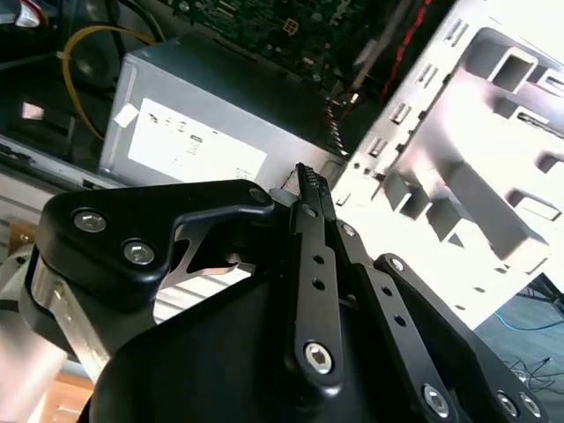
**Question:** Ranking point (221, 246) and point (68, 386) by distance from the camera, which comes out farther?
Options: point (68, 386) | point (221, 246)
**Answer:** point (68, 386)

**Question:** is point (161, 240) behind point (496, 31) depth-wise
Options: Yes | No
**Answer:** No

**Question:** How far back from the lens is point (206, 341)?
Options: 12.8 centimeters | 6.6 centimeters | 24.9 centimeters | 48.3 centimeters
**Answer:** 6.6 centimeters

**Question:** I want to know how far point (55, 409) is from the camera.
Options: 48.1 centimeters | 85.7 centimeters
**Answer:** 85.7 centimeters

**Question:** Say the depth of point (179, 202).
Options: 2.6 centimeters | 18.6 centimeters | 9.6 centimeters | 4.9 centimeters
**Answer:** 9.6 centimeters

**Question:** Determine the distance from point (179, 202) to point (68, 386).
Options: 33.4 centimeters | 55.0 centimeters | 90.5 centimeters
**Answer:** 90.5 centimeters

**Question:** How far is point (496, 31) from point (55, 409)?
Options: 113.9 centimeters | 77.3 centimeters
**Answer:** 113.9 centimeters

